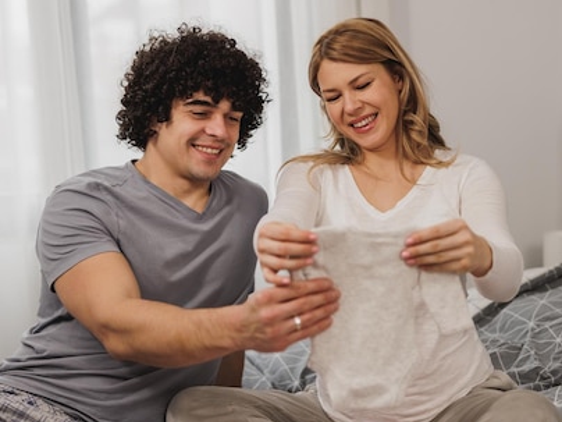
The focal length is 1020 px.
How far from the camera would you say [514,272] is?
1735 millimetres

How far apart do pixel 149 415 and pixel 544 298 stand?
1205mm

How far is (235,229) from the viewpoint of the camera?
2.02 m

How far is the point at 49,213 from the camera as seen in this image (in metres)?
1.95

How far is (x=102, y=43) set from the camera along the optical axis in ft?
10.0

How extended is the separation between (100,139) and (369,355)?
1634 millimetres

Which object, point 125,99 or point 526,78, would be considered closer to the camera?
point 125,99

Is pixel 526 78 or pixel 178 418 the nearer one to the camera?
pixel 178 418

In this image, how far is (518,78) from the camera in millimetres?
3491

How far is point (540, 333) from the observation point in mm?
2523

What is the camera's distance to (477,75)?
347 centimetres

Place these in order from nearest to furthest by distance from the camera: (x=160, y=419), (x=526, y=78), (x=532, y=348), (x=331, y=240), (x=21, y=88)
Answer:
(x=331, y=240) → (x=160, y=419) → (x=532, y=348) → (x=21, y=88) → (x=526, y=78)

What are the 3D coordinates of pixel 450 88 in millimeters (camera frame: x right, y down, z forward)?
(577, -419, 3451)

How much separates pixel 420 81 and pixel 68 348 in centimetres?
87

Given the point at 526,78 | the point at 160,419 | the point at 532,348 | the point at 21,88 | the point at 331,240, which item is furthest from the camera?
the point at 526,78

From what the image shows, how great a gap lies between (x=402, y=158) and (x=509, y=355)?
0.71 meters

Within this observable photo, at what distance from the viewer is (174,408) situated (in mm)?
1915

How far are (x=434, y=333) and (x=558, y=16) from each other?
2.10 metres

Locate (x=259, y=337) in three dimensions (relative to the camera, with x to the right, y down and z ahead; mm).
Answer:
(-34, 201, 1616)

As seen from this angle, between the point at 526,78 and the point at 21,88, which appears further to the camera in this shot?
the point at 526,78

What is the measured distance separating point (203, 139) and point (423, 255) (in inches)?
22.5

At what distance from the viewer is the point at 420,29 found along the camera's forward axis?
3.41m

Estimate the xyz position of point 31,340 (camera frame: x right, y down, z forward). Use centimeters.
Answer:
(-48, 25, 200)
